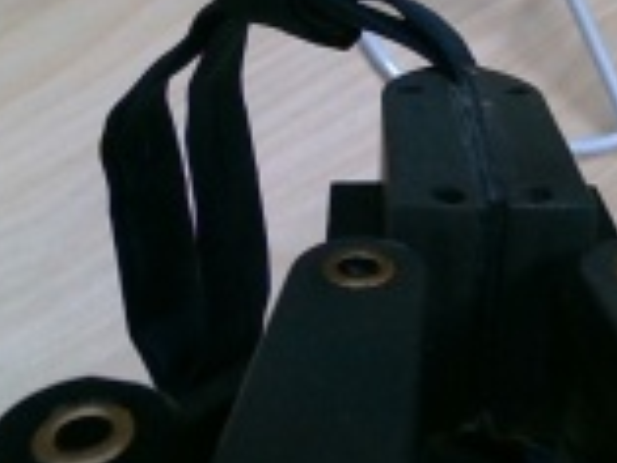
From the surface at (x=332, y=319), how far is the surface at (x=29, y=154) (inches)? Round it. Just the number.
8

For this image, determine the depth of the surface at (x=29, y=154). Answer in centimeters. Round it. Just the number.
25

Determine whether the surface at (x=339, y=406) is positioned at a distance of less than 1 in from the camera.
No

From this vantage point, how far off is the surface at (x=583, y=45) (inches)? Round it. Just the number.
12

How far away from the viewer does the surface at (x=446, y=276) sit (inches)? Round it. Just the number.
3

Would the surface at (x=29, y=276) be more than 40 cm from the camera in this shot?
No

